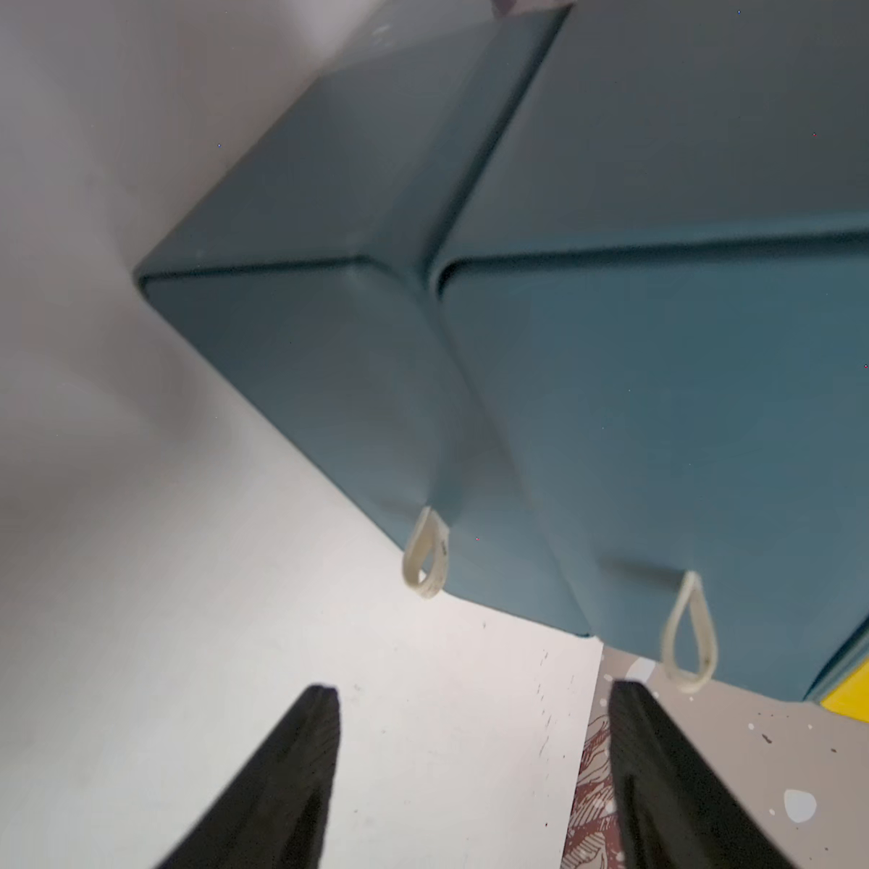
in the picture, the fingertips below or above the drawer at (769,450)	below
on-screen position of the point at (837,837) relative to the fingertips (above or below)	below
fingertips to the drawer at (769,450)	6.8 centimetres
